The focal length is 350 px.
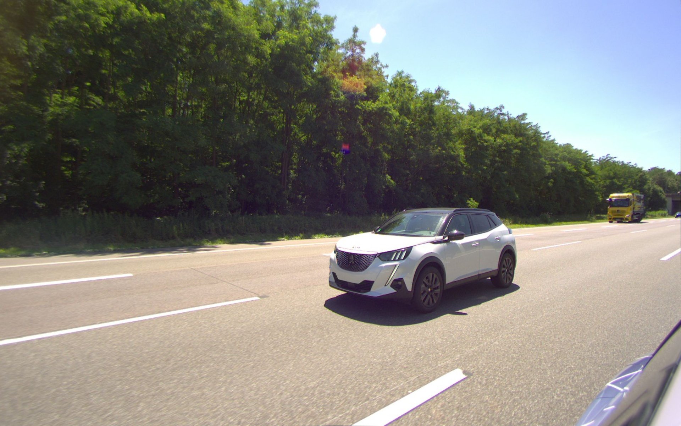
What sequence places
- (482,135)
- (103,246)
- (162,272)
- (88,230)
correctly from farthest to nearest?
(482,135), (88,230), (103,246), (162,272)

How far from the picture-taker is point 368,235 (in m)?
6.41

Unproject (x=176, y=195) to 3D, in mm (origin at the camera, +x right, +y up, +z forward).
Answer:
(-10366, 867, 22919)

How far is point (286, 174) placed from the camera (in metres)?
27.4

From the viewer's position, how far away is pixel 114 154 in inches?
660

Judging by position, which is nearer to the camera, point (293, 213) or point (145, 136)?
point (145, 136)

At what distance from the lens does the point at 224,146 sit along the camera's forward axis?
20.8m

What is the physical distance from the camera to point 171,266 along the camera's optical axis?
9.35 metres

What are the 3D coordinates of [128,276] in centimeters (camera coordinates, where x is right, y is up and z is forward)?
(-464, -146, 789)

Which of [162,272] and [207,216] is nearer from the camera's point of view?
[162,272]

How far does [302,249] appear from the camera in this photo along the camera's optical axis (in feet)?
43.9

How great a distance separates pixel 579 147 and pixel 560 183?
9150 millimetres

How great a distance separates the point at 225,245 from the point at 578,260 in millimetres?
12645

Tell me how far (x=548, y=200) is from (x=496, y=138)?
52.9 ft

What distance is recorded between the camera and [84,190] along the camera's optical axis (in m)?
17.1

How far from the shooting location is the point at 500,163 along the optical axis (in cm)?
4209

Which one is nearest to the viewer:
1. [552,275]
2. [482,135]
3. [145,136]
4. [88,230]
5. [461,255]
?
[461,255]

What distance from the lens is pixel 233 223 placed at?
61.9ft

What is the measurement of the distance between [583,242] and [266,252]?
14.1 m

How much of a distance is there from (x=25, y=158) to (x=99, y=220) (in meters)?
5.80

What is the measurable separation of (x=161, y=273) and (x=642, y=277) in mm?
10863

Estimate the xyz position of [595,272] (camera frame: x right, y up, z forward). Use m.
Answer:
(6.18, -1.46, 8.37)
